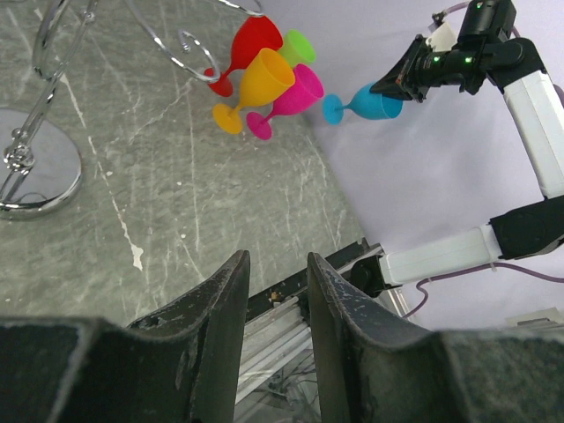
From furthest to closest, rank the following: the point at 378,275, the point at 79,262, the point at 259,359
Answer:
the point at 378,275 → the point at 259,359 → the point at 79,262

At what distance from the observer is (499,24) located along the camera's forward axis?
517mm

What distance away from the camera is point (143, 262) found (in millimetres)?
484

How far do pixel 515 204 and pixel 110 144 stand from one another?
0.801m

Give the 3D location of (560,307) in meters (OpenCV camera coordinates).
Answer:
(0.589, 0.199, 0.717)

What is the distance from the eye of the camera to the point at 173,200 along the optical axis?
1.830ft

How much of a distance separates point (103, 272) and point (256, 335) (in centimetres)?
25.6

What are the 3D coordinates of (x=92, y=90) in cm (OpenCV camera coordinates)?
(-29.9, -19.5, 53.8)

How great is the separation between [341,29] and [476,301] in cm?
76.4

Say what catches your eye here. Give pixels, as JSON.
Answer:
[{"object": "wine glass rack", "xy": [40, 167]}]

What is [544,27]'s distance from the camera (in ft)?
2.153

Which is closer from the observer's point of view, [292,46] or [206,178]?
[206,178]

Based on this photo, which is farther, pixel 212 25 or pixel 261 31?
pixel 212 25

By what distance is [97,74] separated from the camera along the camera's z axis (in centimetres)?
55.6

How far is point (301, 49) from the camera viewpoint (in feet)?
2.525

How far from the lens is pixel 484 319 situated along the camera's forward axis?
81.6 centimetres

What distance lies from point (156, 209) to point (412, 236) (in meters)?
0.643

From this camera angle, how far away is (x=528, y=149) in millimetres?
475
